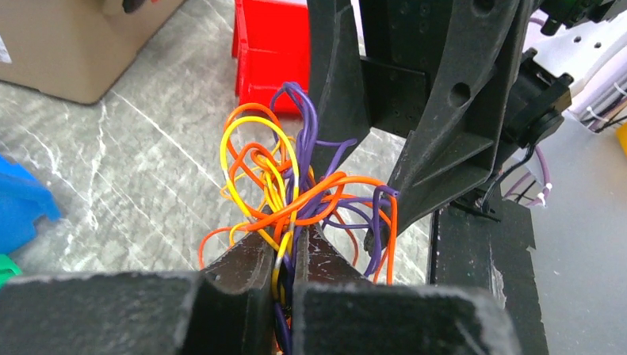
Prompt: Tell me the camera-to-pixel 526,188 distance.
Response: Around 47.6 centimeters.

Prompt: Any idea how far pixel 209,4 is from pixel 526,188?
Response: 58.2 centimeters or so.

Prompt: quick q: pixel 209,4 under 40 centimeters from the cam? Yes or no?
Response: No

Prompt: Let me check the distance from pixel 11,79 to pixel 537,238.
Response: ~61.8 centimeters

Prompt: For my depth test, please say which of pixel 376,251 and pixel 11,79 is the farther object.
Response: Pixel 11,79 is more distant.

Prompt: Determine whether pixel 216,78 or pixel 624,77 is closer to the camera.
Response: Going with pixel 216,78.

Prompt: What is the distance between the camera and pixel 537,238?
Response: The camera is 41.8 centimeters from pixel 537,238.

